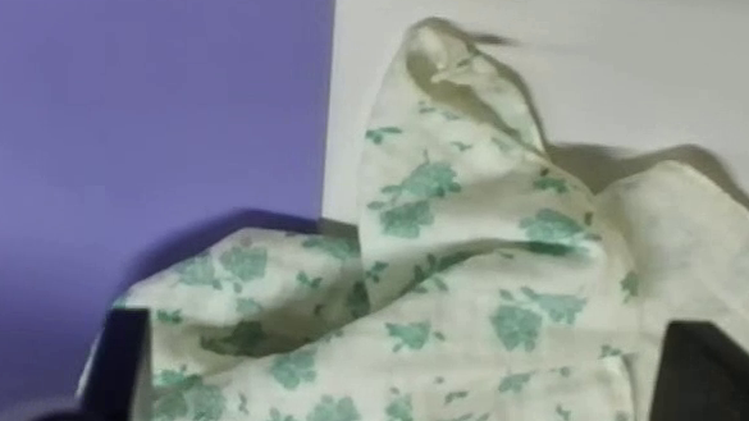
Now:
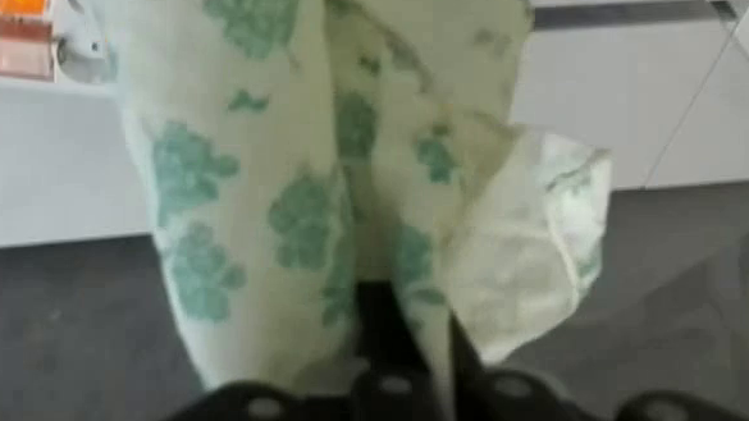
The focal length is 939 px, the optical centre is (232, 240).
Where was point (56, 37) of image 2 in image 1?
out of view
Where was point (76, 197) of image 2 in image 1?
out of view
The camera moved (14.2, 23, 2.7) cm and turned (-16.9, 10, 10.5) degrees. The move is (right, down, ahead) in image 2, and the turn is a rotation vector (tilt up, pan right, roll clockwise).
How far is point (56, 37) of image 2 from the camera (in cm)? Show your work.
In image 1: out of view, so can't triangulate
Estimated depth ~ 45.4 cm
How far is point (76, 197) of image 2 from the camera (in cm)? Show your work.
In image 1: out of view, so can't triangulate
Estimated depth ~ 64.4 cm
